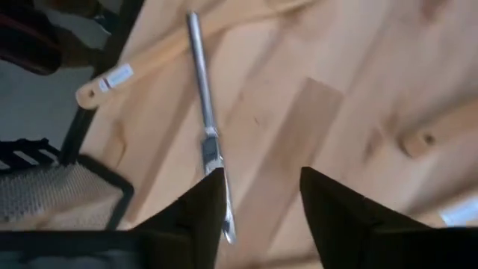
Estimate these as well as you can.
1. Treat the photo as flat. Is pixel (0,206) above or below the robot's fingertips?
In the photo, pixel (0,206) is below the robot's fingertips.
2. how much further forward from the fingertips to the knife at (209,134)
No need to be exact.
Approx. 129 mm.
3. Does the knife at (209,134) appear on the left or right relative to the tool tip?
Easy: left.
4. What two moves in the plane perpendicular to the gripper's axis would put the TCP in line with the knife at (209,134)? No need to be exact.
Move the gripper 45 mm left and 29 mm down.
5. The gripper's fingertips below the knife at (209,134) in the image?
Yes.
